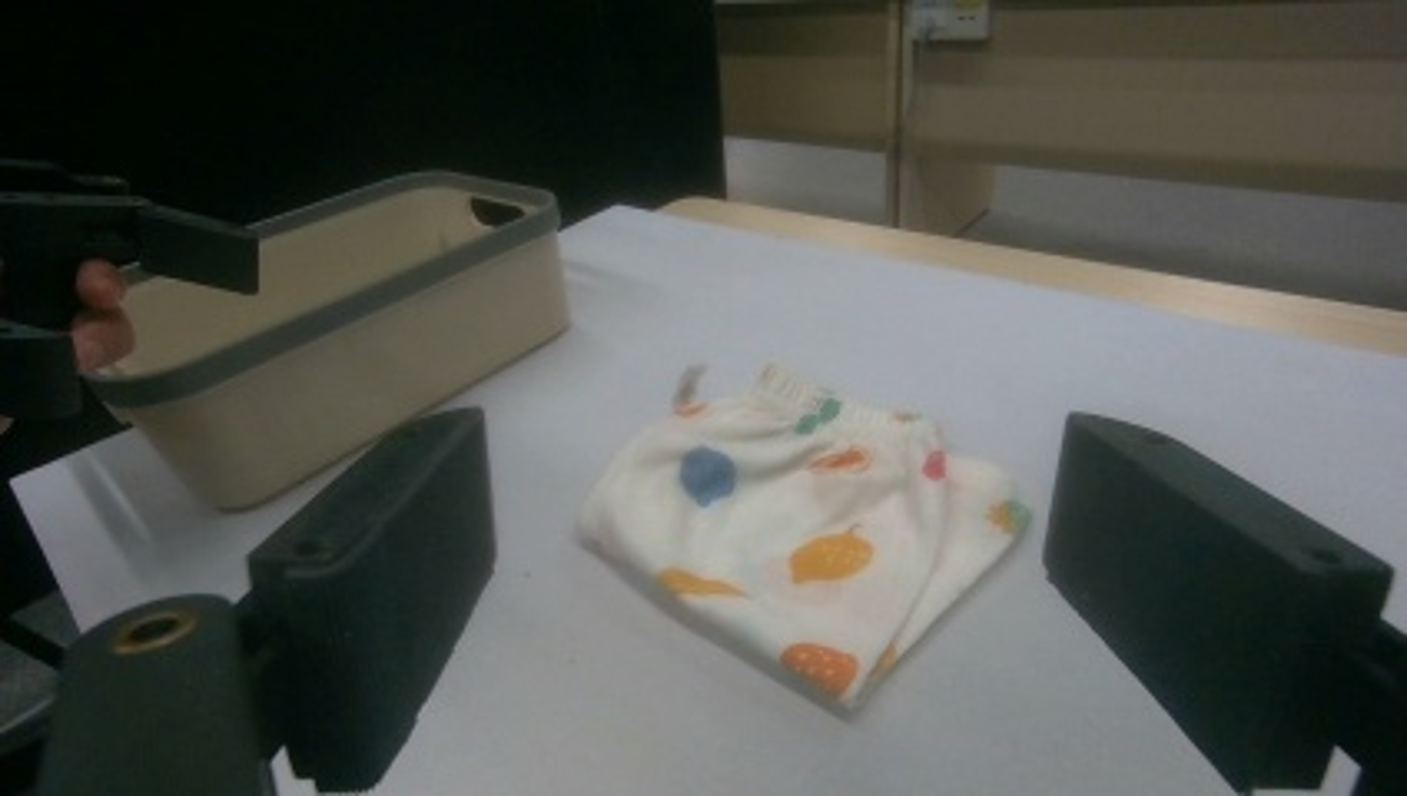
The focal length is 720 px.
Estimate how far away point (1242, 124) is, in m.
1.348
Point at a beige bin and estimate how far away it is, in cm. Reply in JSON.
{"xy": [413, 290], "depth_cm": 39.6}
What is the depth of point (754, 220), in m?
0.696
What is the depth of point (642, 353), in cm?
46.3
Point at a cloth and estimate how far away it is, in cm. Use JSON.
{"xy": [788, 505], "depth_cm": 31.8}
